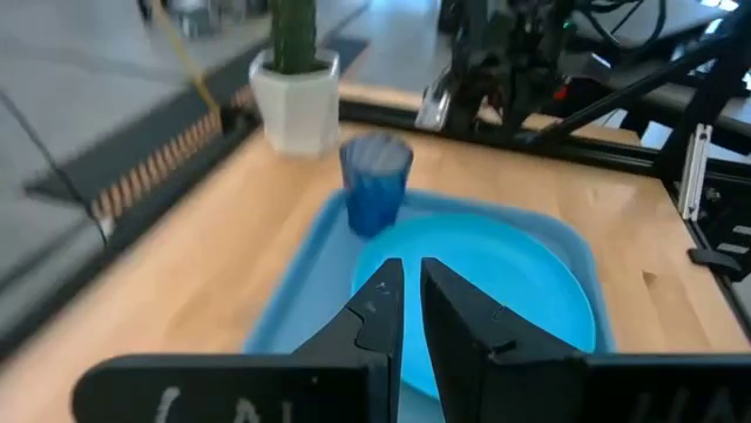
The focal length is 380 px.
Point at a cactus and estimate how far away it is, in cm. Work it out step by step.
Pixel: (293, 33)
Edges: (271, 37), (315, 37)
Span in the image = 315 - 271 = 44 px
Real span ≈ 6.4 cm
Depth = focal length × real span / span in the image = 380 × 6.4 / 44 = 55.3 cm
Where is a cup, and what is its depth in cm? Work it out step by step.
Pixel: (377, 156)
Edges: (373, 133), (386, 226)
Span in the image = √((386 - 373)² + (226 - 133)²) = 94 px
Real span ≈ 11.7 cm
Depth = focal length × real span / span in the image = 380 × 11.7 / 94 = 47.3 cm
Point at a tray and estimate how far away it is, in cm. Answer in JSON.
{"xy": [311, 295], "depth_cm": 42.3}
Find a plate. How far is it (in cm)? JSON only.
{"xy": [491, 253], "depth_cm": 47.2}
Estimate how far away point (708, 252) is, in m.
0.523
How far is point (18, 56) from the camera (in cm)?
297.6
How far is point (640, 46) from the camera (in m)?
0.803
